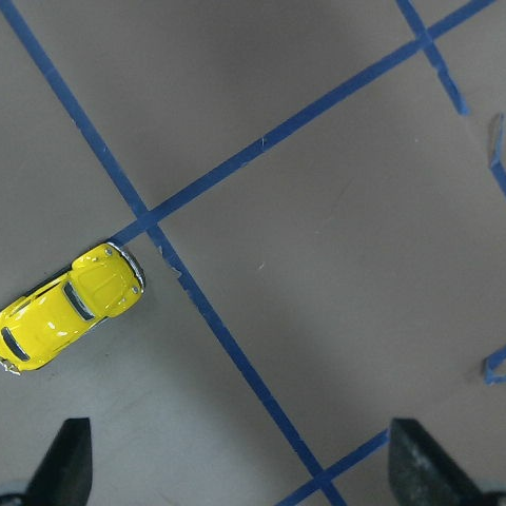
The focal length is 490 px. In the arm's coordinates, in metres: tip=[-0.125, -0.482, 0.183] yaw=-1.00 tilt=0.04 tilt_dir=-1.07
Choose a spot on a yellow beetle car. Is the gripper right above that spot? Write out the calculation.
Yellow beetle car: pixel (101, 285)
Spot straight below the gripper: (205, 307)
Offset right in the picture ≈ -0.068 m
Offset up in the picture ≈ 0.022 m
Picture right, in the arm's axes = (cos(yaw), sin(yaw)) = (cos(-1.00), sin(-1.00)) = (0.540, -0.841)
Picture up, in the arm's axes = (-sin(yaw), cos(yaw)) = (0.841, 0.540)
Move = offset right * picture right + offset up * picture up = -0.068 * (0.540, -0.841) + 0.022 * (0.841, 0.540) = (-0.018, 0.069) m
New position = tip + move = (-0.125, -0.482) + (-0.018, 0.069) = (-0.143, -0.413) m
Distance to move = sqrt((-0.018)^2 + 0.069^2) = 0.071 m
Lined up (within 0.02 m)? 0.071 >= 0.02, so no
